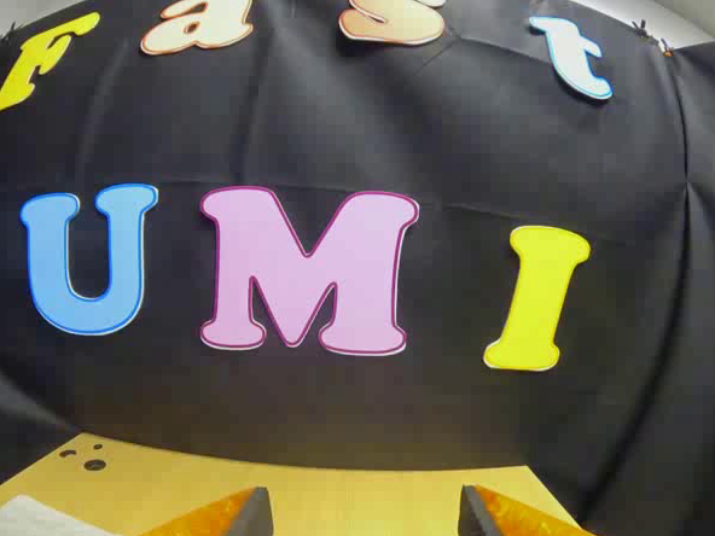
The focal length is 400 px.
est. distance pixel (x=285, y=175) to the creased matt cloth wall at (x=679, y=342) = 0.91 meters.
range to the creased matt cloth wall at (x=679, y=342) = 0.65 meters.
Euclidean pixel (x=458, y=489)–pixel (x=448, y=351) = 0.34 meters.
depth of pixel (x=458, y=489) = 0.64 meters.
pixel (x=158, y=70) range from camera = 0.56 meters.
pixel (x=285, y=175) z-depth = 0.60 meters.
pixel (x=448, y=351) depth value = 0.66 meters.
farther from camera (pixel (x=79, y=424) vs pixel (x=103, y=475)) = Pixel (x=79, y=424).
